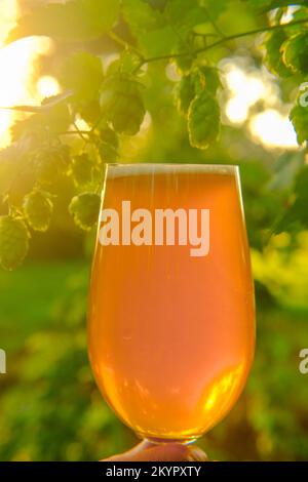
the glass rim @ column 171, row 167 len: 73 mm
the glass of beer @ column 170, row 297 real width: 88 mm
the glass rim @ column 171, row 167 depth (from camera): 631 mm
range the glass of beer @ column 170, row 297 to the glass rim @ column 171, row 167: 72 mm
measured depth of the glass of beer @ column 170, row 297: 616 mm
